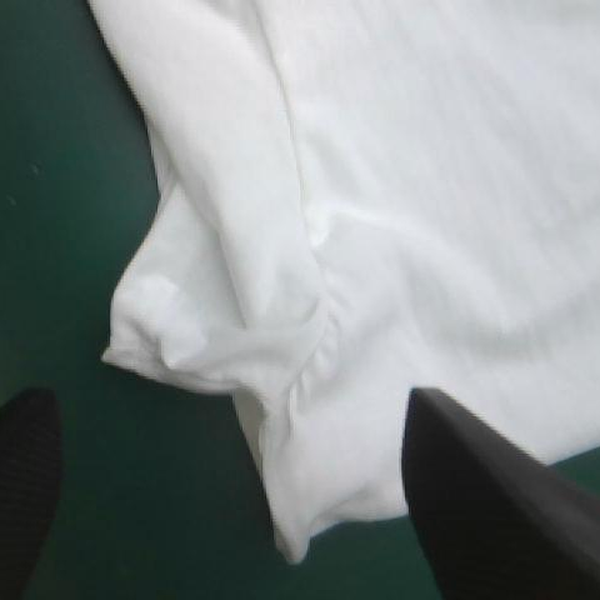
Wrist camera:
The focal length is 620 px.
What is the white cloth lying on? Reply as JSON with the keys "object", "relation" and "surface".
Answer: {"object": "white cloth", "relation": "on", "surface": "dark green surface"}
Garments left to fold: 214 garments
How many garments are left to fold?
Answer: There are 214 garments left to fold.
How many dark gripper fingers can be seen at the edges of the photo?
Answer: Two dark gripper fingers can be seen.
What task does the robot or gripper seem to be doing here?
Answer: It seems to be handling a piece of fabric, perhaps to fold it or spread it out.
How far must I push the gripper forward so the fingertips line up with the T-shirt at <236, 314>? (in inches) Reply in plain English.
Answer: Measured along the approach axis, the fingertips are short of the T-shirt at <236, 314> by 4.1 inches.
